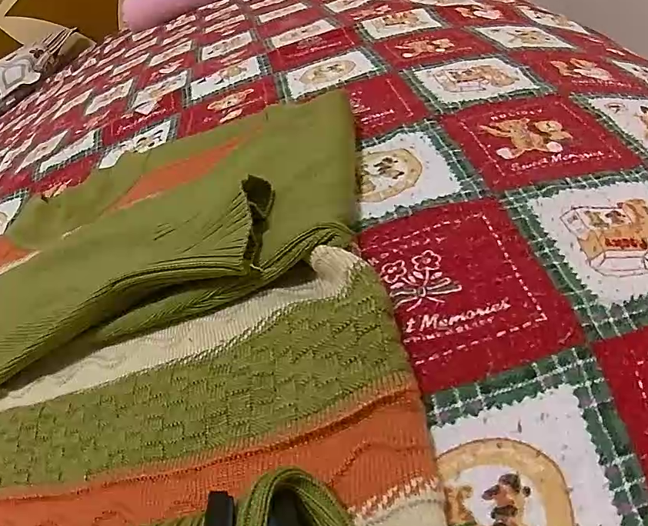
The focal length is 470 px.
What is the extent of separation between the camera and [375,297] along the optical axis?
0.16 metres

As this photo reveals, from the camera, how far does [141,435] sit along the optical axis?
6.06 inches

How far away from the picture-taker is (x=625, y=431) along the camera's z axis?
11.2cm

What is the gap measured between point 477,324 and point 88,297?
0.16 m

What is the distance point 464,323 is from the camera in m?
0.16

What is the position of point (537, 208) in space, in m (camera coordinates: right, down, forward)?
(0.096, -0.029, 0.199)

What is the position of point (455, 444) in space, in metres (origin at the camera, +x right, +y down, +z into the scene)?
(0.039, 0.049, 0.125)

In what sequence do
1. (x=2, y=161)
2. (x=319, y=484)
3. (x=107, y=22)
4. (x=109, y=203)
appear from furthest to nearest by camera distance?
(x=107, y=22), (x=2, y=161), (x=109, y=203), (x=319, y=484)

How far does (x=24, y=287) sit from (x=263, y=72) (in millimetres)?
309

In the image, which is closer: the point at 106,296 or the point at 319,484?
the point at 319,484

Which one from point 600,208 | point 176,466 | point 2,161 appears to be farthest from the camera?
point 2,161

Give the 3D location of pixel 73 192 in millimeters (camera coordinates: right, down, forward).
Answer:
(-210, -71, 369)

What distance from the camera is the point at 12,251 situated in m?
0.33

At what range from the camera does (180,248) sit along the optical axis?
20.4 centimetres

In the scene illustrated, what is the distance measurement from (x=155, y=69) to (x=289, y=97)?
384 millimetres

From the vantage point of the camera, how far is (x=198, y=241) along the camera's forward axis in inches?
7.94

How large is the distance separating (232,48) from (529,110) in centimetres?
45.6

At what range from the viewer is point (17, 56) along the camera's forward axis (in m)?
1.22

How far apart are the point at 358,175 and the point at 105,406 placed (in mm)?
174

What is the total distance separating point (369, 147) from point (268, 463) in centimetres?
20.2

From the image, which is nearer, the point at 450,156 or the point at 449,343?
the point at 449,343

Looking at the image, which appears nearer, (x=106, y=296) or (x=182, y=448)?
(x=182, y=448)

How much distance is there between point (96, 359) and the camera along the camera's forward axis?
19.6cm
